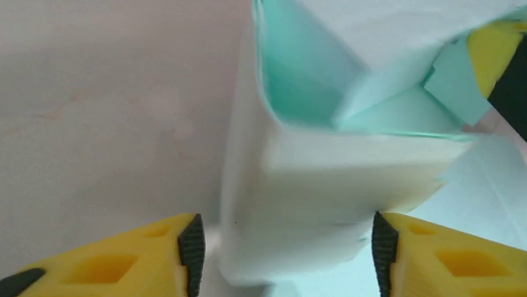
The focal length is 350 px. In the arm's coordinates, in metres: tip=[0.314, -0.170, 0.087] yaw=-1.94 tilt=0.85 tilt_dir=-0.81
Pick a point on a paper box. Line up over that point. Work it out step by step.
Paper box: at (340, 137)
Spot straight below the gripper: (219, 221)
Offset right in the image ~ -0.002 m
Offset up in the image ~ 0.020 m
Image right, in the arm's axes = (cos(yaw), sin(yaw)) = (cos(-1.94), sin(-1.94)) = (-0.361, -0.933)
Image up, in the arm's axes = (-sin(yaw), cos(yaw)) = (0.933, -0.361)
Move = offset right * image right + offset up * image up = -0.002 * (-0.361, -0.933) + 0.020 * (0.933, -0.361) = (0.019, -0.005) m
New position = tip + move = (0.314, -0.170) + (0.019, -0.005) = (0.333, -0.175) m
Length of the move = sqrt(0.019**2 + (-0.005)**2) = 0.01965 m
Lined up before moving (within 0.02 m)? 0.01965 < 0.02, so yes
